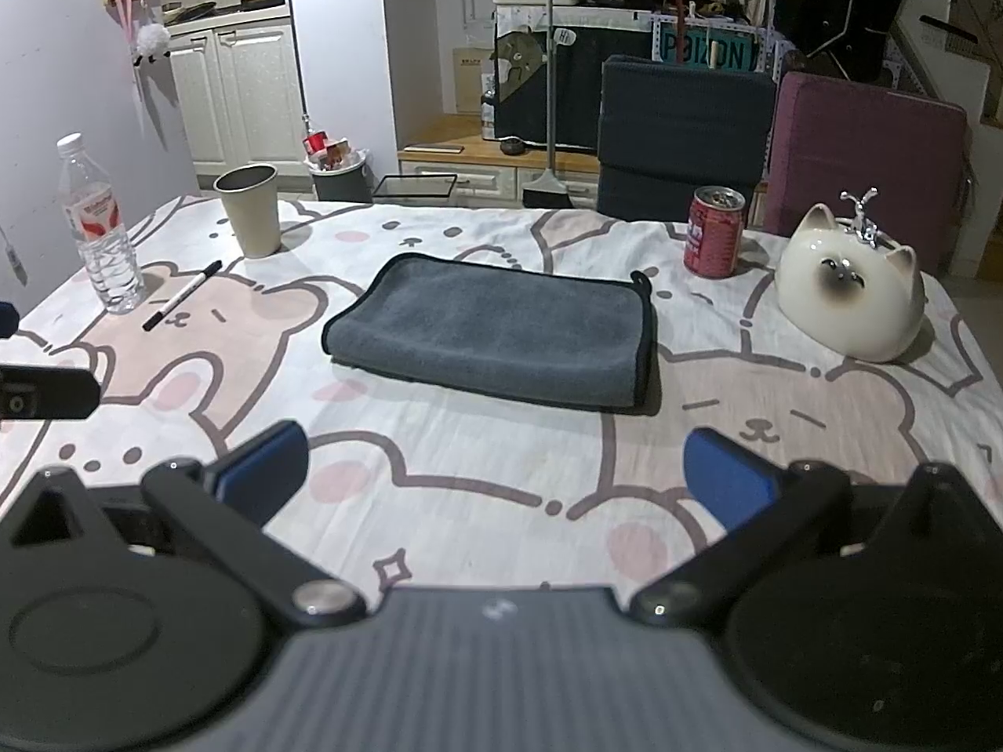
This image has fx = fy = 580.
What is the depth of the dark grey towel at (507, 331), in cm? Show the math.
Actual span ≈ 29.9 cm
Endpoints: (335, 317), (654, 344)
Span in the image = sqrt((654 - 335)^2 + (344 - 317)^2) = 320 px
Depth = focal length * actual span / span in the image = 580 * 29.9 / 320 = 54.2 cm
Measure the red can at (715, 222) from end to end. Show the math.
Actual span ≈ 10.4 cm
Endpoints: (708, 277), (721, 186)
Span in the image = sqrt((721 - 708)^2 + (277 - 186)^2) = 92 px
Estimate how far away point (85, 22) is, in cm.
87.0
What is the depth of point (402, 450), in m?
0.447
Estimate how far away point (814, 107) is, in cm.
156.2
